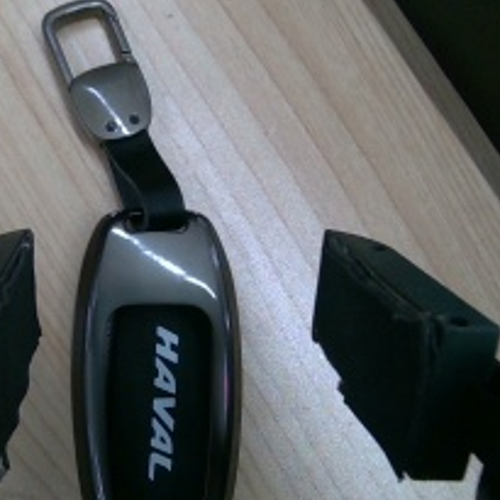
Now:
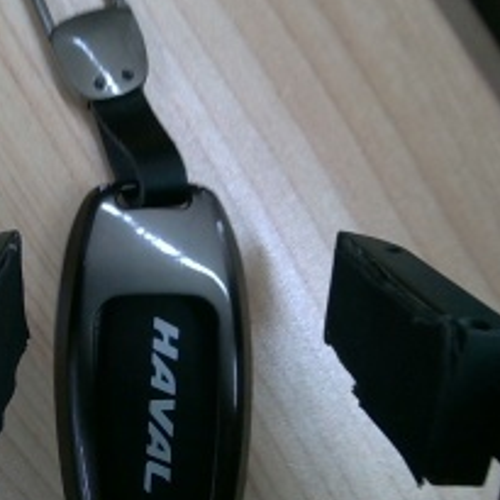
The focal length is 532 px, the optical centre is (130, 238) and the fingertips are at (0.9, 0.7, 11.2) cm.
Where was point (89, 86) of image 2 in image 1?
[101, 129]
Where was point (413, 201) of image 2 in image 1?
[386, 226]
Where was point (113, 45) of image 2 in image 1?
[123, 94]
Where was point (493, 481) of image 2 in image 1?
[471, 477]
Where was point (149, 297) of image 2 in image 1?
[152, 307]
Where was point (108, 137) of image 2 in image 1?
[118, 172]
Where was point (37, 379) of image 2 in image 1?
[56, 380]
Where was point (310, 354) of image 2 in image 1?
[296, 361]
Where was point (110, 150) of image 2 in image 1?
[120, 182]
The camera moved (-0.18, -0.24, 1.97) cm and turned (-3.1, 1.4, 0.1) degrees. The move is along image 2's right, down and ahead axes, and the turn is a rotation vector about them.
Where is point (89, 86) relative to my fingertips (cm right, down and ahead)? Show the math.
Same point in image 1: (101, 129)
Lens distortion: small
With the camera's turn undone = (101, 129) rotated by (3.1, -1.4, -0.1) degrees = (87, 98)
Shift in y = 98 − 86 = 12 px
Pixels from centre = 98 − 238 = -140 px
Depth = (focal length × move down − pixels from centre × move ahead) ÷ shift = (532 × (-0.24) − (-140) × 1.97) ÷ 12 = (-127.68 − (-275.8)) ÷ 12 = 148.12 ÷ 12 = 12.3 cm
Right of the camera = (x − centre x) × depth ÷ focal length = (89 − 130) × 12.3 ÷ 532 = -0.9 cm
Down from the camera = (y − centre y) × depth ÷ focal length = (86 − 238) × 12.3 ÷ 532 = -3.5 cm
From the fingertips = (right, down, depth) − fingertips = (-0.9, -3.5, 12.3) − (0.9, 0.7, 11.2) = (-1.8, -4.2, 1.1) cm
If I closed now, would that point be between the fingertips? no
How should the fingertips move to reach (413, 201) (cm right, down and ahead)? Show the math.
Same point in image 1: (386, 226)
Lens distortion: small
With the camera's turn undone = (386, 226) rotated by (3.1, -1.4, -0.1) degrees = (371, 197)
Shift in x = 371 − 413 = -42 px
Pixels from centre = 371 − 130 = 241 px
Depth = (focal length × move right − pixels from centre × move ahead) ÷ shift = (532 × (-0.18) − 241 × 1.97) ÷ (-42) = (-95.76 − 474.77) ÷ (-42) = -570.53 ÷ (-42) = 13.6 cm
Right of the camera = (x − centre x) × depth ÷ focal length = (413 − 130) × 13.6 ÷ 532 = 7.2 cm
Down from the camera = (y − centre y) × depth ÷ focal length = (201 − 238) × 13.6 ÷ 532 = -0.9 cm
From the fingertips = (right, down, depth) − fingertips = (7.2, -0.9, 13.6) − (0.9, 0.7, 11.2) = (6.3, -1.6, 2.4) cm
If I closed now, would that point be between the fingertips? no
